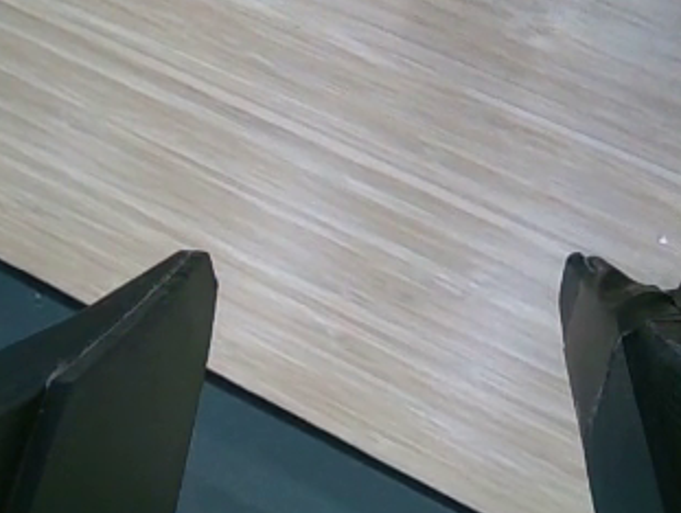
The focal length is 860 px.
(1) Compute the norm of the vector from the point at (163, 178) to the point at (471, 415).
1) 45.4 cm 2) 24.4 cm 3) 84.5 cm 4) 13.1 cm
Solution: 4
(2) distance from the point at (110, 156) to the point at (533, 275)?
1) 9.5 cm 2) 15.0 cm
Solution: 2
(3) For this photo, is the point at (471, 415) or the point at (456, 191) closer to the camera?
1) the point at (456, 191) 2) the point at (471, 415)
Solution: 1
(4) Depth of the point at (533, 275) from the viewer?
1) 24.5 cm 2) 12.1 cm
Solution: 1
